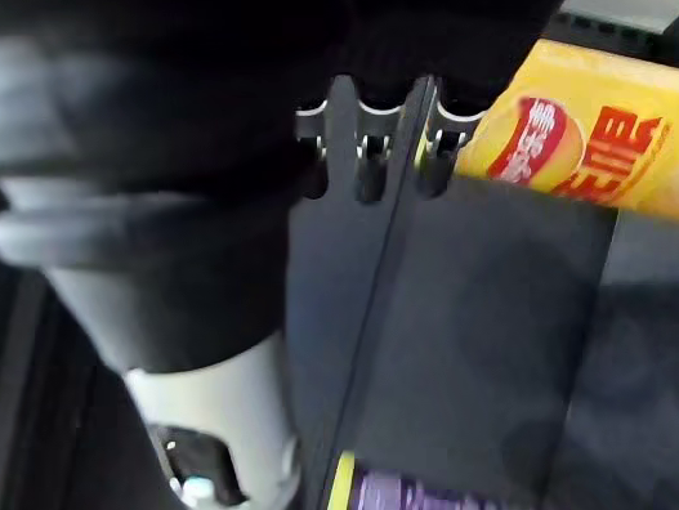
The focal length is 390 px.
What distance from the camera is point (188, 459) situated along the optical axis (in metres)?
0.069

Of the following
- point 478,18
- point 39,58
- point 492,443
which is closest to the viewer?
point 39,58

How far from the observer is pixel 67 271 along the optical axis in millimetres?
50

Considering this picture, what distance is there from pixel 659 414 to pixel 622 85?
0.897 ft

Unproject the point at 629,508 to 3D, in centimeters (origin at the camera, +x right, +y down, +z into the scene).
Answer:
(22.0, 19.2, 29.4)

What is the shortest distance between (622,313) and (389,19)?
1.352 ft

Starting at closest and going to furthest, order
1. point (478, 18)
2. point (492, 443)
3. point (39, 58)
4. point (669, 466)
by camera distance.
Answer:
point (39, 58) < point (478, 18) < point (669, 466) < point (492, 443)

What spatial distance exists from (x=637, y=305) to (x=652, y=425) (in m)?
0.106

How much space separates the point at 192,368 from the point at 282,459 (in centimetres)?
3.1

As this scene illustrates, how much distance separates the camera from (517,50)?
0.257 ft

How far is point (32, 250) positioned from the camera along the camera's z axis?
48 mm

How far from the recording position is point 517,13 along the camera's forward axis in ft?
0.222

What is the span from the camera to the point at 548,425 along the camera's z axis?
1.315 ft

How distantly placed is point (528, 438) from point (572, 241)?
8.24 inches

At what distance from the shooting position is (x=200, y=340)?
5.9 cm

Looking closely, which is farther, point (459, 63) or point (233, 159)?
point (459, 63)

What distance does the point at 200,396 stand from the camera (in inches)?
2.51

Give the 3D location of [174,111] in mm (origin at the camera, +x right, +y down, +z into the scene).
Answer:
(-18, -16, 43)

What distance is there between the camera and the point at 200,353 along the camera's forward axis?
0.197 feet

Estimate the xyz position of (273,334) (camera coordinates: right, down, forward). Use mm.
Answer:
(-12, 14, 67)

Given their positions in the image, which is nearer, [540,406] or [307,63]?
[307,63]

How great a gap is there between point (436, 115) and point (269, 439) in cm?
10.3

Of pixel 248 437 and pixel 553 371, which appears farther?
pixel 553 371
